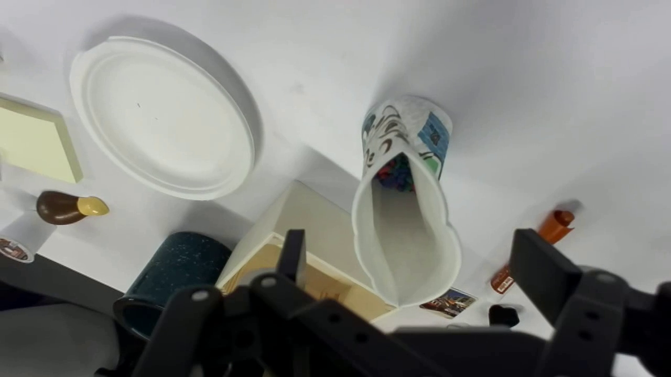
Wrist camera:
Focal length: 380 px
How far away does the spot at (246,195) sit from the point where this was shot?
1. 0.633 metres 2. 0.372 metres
2
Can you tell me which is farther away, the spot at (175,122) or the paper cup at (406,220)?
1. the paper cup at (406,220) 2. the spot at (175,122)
2
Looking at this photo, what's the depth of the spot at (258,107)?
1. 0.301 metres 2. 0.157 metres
1
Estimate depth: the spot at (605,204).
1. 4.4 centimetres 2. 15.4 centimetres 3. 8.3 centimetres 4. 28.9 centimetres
4
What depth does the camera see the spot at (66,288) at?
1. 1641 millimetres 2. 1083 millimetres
2
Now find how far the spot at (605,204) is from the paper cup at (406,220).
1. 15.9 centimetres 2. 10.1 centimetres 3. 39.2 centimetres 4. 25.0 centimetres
1
